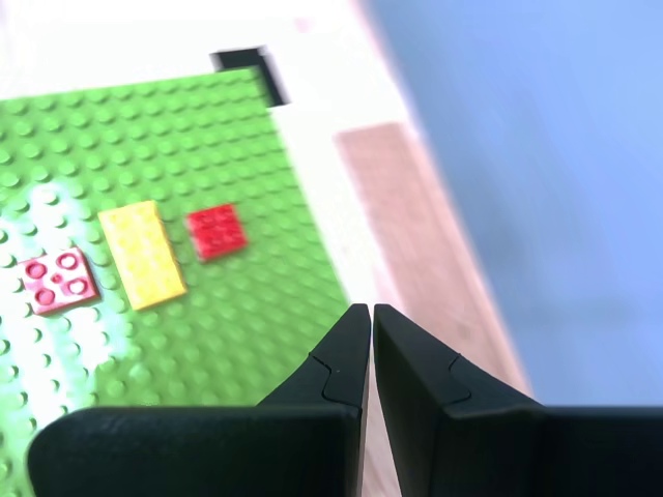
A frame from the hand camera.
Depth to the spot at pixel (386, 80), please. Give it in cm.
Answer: That's 40.0 cm.
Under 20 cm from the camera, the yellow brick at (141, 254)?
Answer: no
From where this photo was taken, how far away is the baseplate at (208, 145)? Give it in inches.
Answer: That's 12.3 in.
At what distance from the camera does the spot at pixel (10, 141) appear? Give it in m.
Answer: About 0.264 m from the camera.
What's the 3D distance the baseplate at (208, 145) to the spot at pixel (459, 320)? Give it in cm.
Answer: Straight line: 25.9 cm.
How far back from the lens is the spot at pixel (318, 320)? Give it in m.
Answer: Close to 0.316 m.
